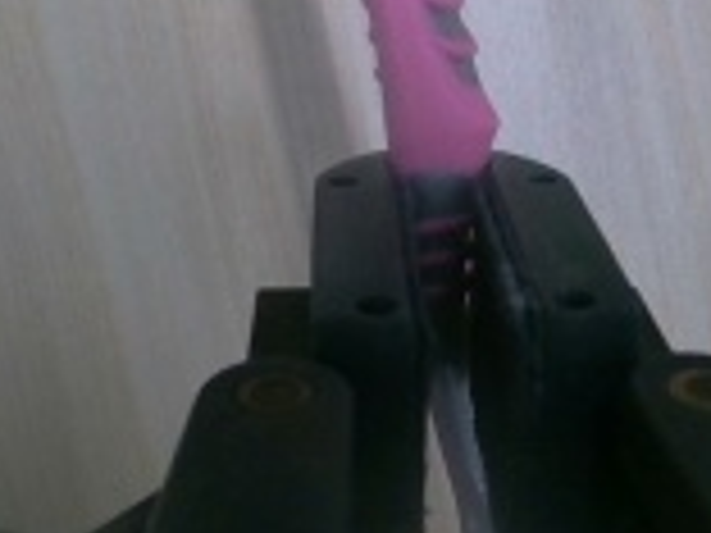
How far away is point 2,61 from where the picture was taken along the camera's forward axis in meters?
0.145

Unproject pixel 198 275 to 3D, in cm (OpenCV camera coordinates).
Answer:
(-2.5, 0.1, 15.7)

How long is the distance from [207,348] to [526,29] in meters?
0.071

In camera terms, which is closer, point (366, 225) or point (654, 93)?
point (366, 225)

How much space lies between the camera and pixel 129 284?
0.157 metres

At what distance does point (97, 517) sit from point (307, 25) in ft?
0.289

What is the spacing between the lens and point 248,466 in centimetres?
6.6

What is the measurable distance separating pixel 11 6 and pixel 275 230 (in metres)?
0.052

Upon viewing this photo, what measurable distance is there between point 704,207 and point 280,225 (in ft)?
0.225

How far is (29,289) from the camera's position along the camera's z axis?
0.156m

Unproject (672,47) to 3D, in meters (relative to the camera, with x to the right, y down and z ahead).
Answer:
(0.050, -0.034, 0.153)

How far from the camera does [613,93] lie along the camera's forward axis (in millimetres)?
154

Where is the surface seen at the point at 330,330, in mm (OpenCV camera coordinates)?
(-2, 5, 79)

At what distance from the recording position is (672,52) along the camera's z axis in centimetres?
15.3

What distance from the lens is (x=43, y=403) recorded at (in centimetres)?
16.1

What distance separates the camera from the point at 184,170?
152 mm

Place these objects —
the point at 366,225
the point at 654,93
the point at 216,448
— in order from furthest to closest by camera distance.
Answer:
the point at 654,93, the point at 366,225, the point at 216,448

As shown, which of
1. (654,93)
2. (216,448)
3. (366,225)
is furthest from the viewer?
(654,93)

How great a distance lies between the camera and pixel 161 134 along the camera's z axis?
0.150m

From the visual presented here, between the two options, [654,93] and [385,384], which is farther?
[654,93]

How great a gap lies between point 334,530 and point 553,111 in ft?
0.351
